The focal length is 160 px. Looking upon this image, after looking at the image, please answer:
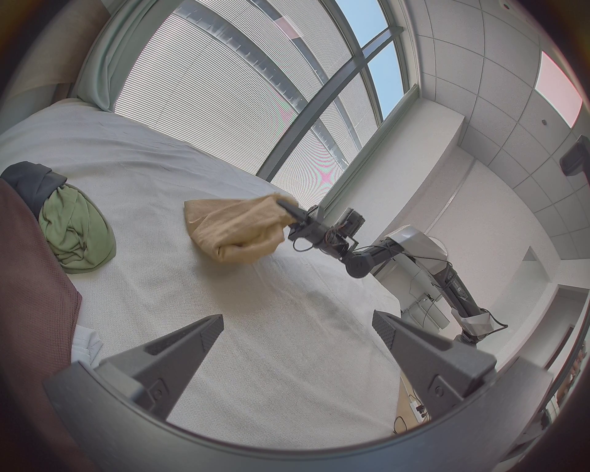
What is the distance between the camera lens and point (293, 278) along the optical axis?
40.4 centimetres

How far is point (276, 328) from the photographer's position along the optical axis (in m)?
0.25

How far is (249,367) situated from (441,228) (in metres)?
3.01

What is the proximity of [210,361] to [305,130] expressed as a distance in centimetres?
160.4

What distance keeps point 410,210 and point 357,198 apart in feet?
3.11

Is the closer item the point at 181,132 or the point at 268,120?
the point at 181,132

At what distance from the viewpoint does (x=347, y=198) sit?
2.10 metres

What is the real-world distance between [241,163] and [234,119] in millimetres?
384

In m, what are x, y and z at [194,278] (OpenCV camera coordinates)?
(-0.154, 0.065, 0.215)

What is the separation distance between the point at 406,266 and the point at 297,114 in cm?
233.1

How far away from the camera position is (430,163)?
157.9cm

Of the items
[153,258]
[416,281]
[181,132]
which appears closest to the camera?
[153,258]

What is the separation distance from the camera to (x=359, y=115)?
1541 millimetres

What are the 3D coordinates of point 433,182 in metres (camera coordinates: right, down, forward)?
(2.287, -0.891, 2.024)

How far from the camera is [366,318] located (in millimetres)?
466

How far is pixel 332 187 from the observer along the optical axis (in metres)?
2.05

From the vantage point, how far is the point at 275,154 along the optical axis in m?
1.38

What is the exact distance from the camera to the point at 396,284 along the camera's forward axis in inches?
87.31

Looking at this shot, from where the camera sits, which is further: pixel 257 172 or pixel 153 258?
pixel 257 172

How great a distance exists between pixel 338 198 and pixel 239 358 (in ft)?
7.11

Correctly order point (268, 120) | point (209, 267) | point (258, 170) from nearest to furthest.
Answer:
point (209, 267) < point (268, 120) < point (258, 170)

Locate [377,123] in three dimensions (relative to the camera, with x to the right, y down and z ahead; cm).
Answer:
(117.8, -159.9, 181.4)
